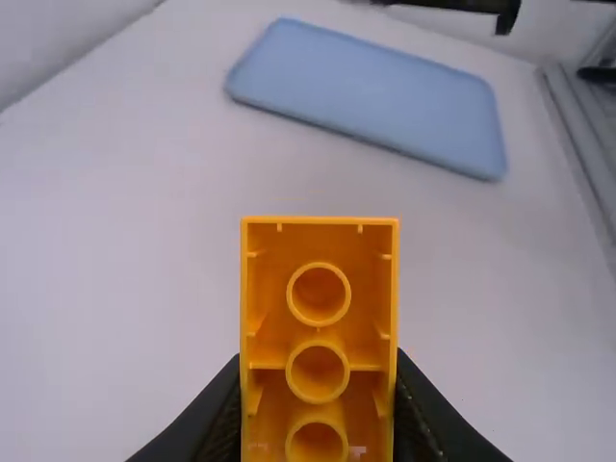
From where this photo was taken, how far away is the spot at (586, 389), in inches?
About 12.4 in.
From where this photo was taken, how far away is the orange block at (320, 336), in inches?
About 3.3 in.
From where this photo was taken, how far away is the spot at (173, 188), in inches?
About 14.2 in.
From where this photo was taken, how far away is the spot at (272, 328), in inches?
About 3.6 in.
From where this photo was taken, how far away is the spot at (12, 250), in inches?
About 11.3 in.
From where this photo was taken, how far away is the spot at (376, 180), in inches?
About 16.9 in.
